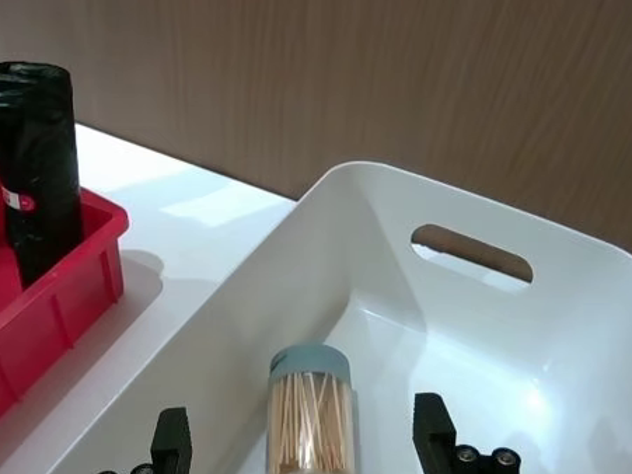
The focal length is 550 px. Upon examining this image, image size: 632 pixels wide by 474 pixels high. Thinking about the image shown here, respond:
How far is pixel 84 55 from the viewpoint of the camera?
51.8 cm

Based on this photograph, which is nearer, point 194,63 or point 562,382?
point 562,382

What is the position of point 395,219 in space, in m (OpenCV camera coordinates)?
(0.053, -0.012, 0.372)

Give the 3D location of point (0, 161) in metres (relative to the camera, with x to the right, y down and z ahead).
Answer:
(-0.183, -0.044, 0.311)

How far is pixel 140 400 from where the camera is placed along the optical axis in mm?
215

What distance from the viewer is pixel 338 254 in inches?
15.31

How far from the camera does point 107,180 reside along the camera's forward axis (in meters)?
0.507

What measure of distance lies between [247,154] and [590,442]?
0.350 meters

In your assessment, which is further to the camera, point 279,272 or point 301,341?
point 301,341

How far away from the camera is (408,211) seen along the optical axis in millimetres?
364

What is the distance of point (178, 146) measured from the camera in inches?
21.17

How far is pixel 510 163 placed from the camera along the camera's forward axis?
0.412 m

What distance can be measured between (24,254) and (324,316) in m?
0.205

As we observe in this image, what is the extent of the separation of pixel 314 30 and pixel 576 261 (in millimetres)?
243

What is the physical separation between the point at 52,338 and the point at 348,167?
216 millimetres

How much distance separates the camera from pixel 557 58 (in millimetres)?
358
